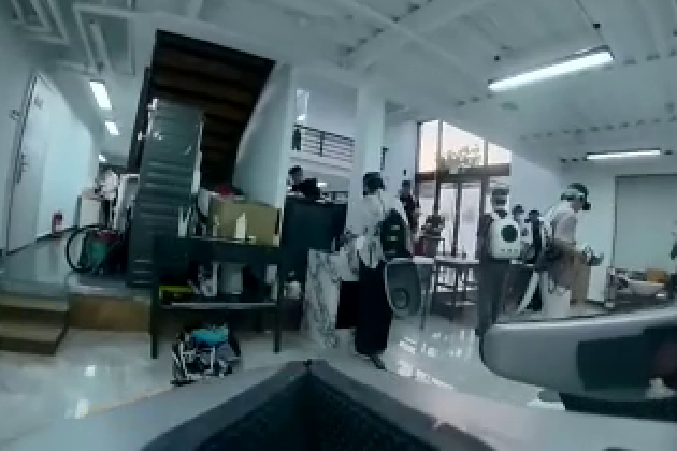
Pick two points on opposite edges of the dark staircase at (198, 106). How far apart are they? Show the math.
True size ≈ 128.9 cm
Edge pixels: (144, 86), (246, 125)
Size in the image = sqrt((246 - 144)^2 + (125 - 86)^2) = 109 px
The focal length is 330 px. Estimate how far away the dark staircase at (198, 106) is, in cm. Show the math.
Depth = focal length * true size / size in the image = 330 * 128.9 / 109 = 390.2 cm
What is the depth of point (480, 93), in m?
3.61
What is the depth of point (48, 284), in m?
2.29
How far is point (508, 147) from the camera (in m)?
4.56
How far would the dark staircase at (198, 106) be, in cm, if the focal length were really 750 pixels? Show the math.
Depth = focal length * true size / size in the image = 750 * 128.9 / 109 = 886.9 cm
